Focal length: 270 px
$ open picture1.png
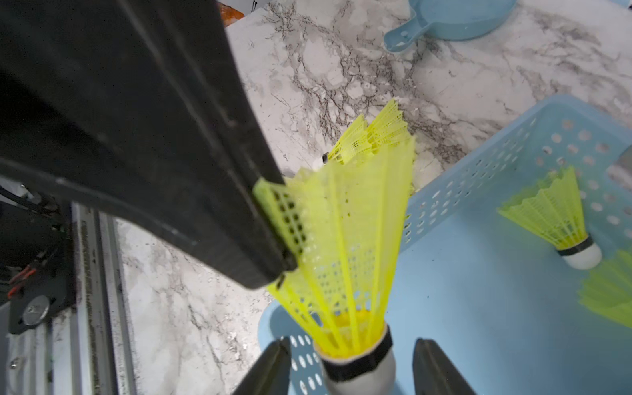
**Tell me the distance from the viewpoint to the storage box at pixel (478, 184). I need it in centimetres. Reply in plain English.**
From where the picture was taken, the storage box at pixel (478, 184) is about 24.0 centimeters away.

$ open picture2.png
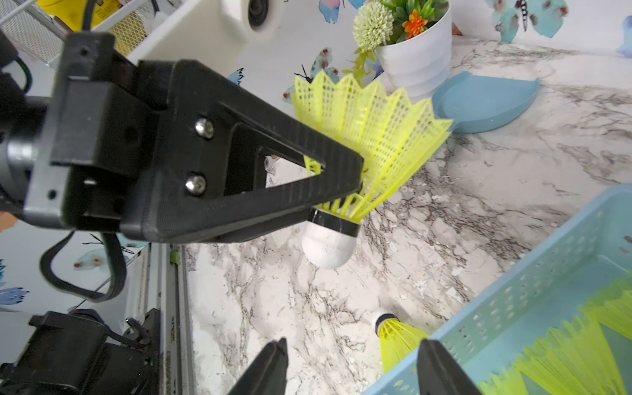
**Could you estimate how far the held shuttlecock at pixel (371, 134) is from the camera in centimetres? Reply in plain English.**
Along the camera's viewing axis, the held shuttlecock at pixel (371, 134) is 11.9 centimeters out.

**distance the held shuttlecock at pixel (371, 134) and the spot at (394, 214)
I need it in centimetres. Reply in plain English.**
Going straight from the held shuttlecock at pixel (371, 134) to the spot at (394, 214) covers 26.4 centimeters.

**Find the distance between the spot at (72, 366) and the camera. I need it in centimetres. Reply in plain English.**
The distance between the lens and the spot at (72, 366) is 32.7 centimeters.

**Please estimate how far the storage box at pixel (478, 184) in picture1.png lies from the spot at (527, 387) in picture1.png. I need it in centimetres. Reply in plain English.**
Measured in 3D, the distance from the storage box at pixel (478, 184) in picture1.png to the spot at (527, 387) in picture1.png is 15.9 centimeters.

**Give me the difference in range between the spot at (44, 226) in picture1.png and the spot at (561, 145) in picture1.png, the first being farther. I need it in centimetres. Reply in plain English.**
Measured from the camera, the spot at (44, 226) in picture1.png sits behind the spot at (561, 145) in picture1.png by 16.1 centimeters.

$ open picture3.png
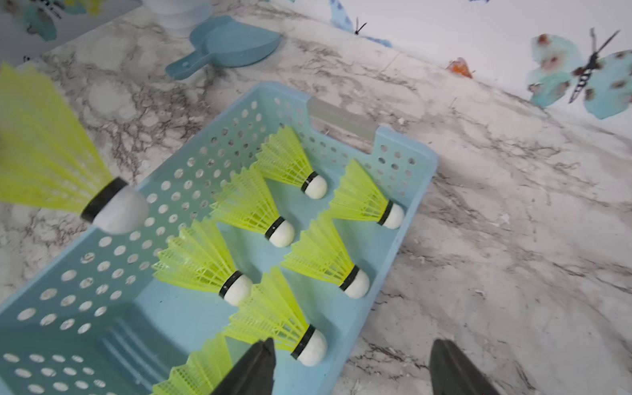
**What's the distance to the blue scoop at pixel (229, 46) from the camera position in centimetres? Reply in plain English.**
The range from the camera to the blue scoop at pixel (229, 46) is 49.1 centimeters.

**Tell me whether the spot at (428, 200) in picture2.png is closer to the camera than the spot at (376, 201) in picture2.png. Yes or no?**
No.

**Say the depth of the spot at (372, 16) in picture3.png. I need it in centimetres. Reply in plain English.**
Looking through the camera, the spot at (372, 16) in picture3.png is about 46.3 centimeters away.

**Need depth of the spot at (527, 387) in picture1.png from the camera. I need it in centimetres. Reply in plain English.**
From the lens, the spot at (527, 387) in picture1.png is about 18.8 centimeters away.

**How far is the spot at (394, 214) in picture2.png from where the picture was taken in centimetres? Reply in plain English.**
The distance from the camera to the spot at (394, 214) in picture2.png is 36.4 centimeters.

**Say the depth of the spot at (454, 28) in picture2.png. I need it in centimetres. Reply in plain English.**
The depth of the spot at (454, 28) in picture2.png is 54.5 centimeters.

